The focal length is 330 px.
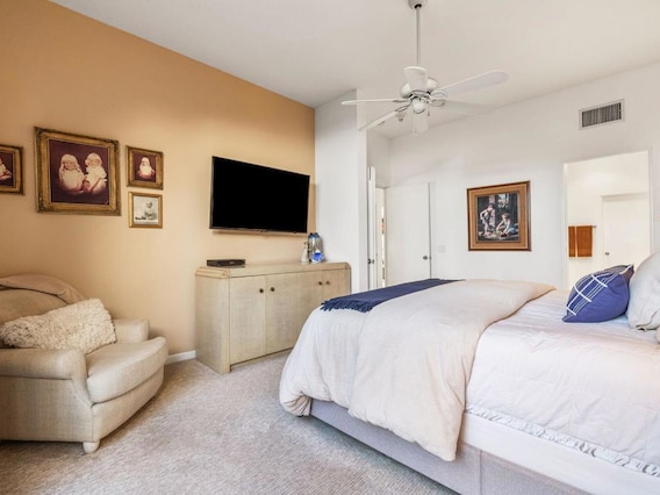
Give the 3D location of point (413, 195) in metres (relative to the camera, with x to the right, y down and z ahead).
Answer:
(1.29, -0.81, 5.23)

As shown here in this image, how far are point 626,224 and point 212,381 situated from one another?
5.88 meters

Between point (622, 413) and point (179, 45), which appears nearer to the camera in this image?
point (622, 413)

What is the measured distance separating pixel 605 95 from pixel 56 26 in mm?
5211

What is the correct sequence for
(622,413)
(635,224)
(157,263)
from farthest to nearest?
(635,224) > (157,263) > (622,413)

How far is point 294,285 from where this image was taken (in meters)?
3.39

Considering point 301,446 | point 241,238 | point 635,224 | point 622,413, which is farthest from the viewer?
point 635,224

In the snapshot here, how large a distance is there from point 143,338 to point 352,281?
2312 millimetres

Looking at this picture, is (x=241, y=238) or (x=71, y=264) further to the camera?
(x=241, y=238)

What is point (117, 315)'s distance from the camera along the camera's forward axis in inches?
109

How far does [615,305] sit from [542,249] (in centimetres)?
283

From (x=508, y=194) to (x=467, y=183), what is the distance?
1.86 ft

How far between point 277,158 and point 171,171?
4.20 feet

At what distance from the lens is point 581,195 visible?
513 centimetres

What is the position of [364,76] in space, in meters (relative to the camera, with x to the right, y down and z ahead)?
(0.36, -1.83, 3.56)

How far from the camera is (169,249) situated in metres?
3.07

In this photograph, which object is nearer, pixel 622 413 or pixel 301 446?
pixel 622 413

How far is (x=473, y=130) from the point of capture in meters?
4.68

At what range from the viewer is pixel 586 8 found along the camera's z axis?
2588 mm

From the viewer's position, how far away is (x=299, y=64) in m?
3.31

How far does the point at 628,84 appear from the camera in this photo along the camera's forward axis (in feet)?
11.6

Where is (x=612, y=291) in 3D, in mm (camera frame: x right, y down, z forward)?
(1306, 202, 1582)

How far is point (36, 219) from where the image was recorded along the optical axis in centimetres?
238
